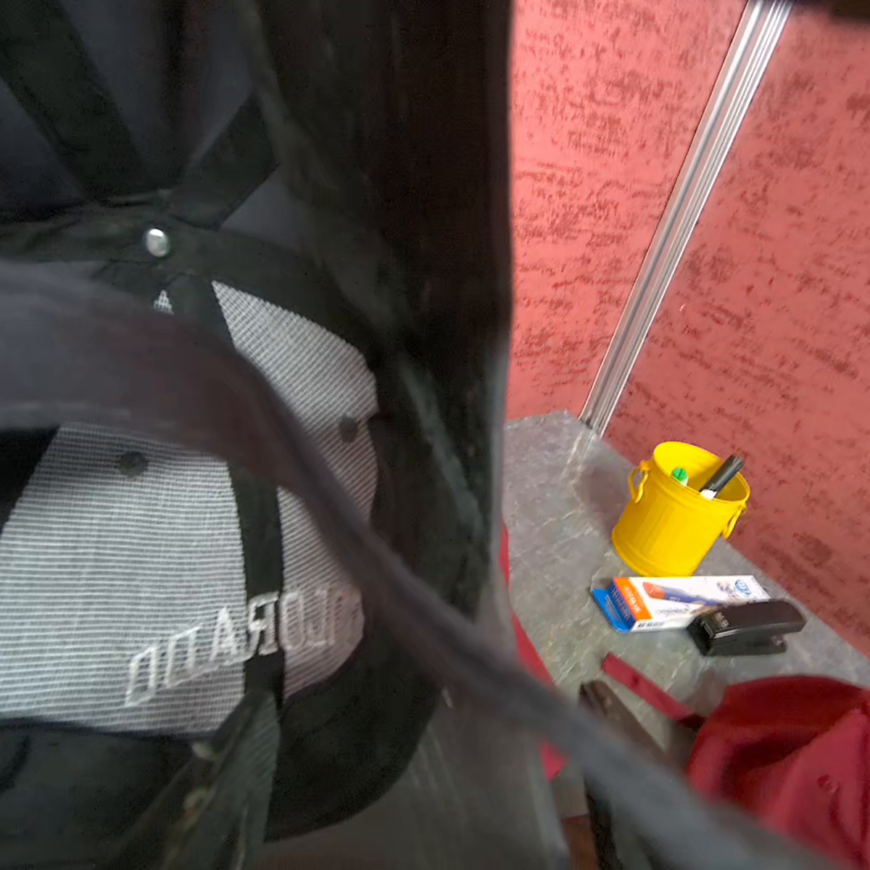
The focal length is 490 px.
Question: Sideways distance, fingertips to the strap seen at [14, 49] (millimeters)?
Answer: 96 mm left.

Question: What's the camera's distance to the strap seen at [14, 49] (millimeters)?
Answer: 113 mm.

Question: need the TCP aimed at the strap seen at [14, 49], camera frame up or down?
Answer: Up.

